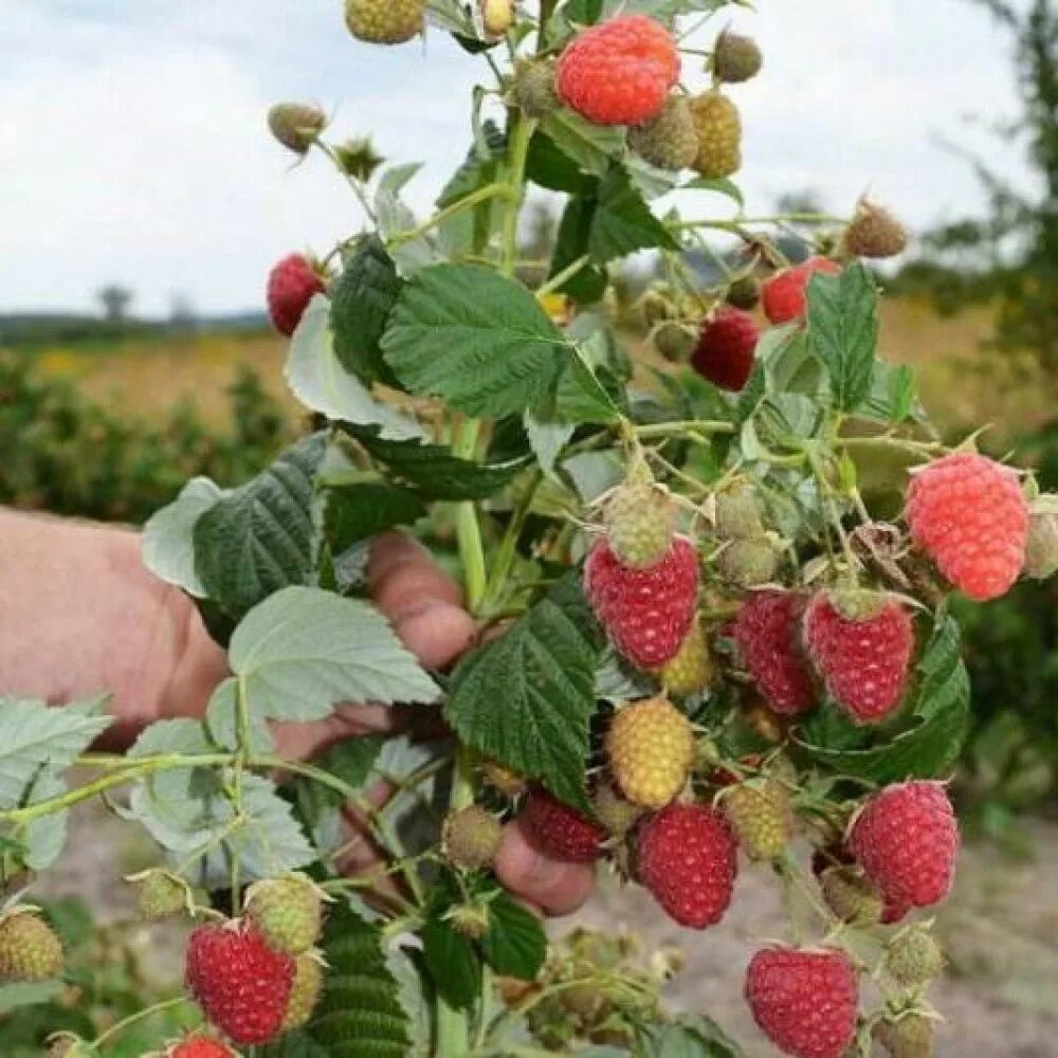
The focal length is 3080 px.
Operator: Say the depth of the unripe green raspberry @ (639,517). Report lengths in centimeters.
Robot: approx. 56.5 centimetres
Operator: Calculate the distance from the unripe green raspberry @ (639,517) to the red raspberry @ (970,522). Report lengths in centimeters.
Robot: approx. 6.0 centimetres
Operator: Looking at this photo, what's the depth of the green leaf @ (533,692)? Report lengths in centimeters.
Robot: approx. 62.2 centimetres
